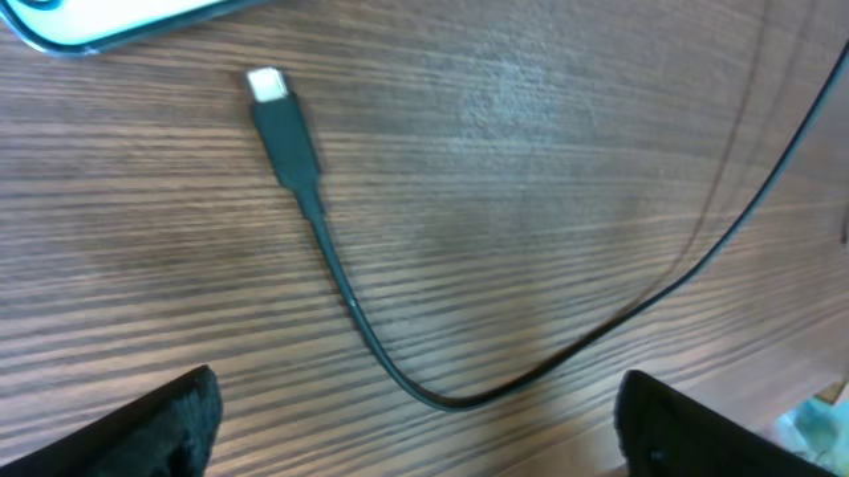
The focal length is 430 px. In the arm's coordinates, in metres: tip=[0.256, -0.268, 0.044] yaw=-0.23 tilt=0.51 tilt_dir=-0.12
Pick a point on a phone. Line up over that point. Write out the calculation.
Phone: pixel (66, 27)
Spot straight below the gripper: (341, 288)
Offset right in the picture ≈ -0.052 m
Offset up in the picture ≈ 0.073 m
Picture right, in the arm's axes = (cos(yaw), sin(yaw)) = (cos(-0.23), sin(-0.23)) = (0.974, -0.228)
Picture up, in the arm's axes = (-sin(yaw), cos(yaw)) = (0.228, 0.974)
Move = offset right · picture right + offset up · picture up = -0.052 · (0.974, -0.228) + 0.073 · (0.228, 0.974) = (-0.034, 0.083) m
Target = tip + move = (0.256, -0.268) + (-0.034, 0.083) = (0.222, -0.185) m
Length of the move = √((-0.034)² + 0.083²) = 0.090 m
Lined up before the move (within 0.02 m)? 0.090 ≥ 0.02, so no
